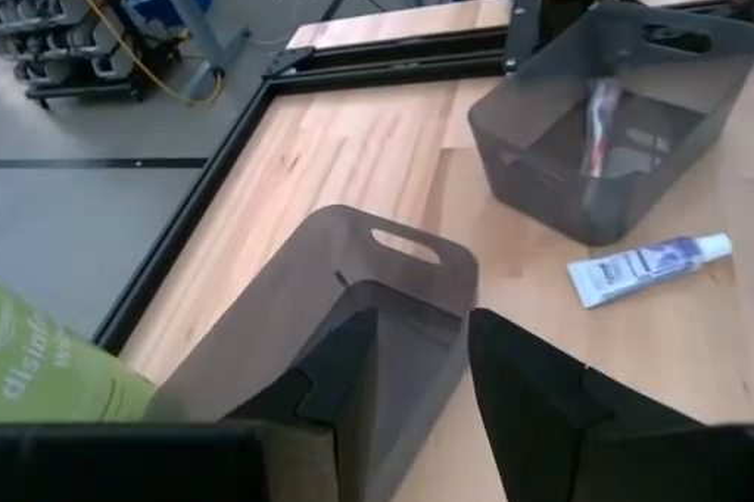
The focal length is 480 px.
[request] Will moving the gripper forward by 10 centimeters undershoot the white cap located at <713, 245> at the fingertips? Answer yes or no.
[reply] yes
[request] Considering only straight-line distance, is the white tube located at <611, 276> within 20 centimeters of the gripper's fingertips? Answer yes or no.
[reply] no
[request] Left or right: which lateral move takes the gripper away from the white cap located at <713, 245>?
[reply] left
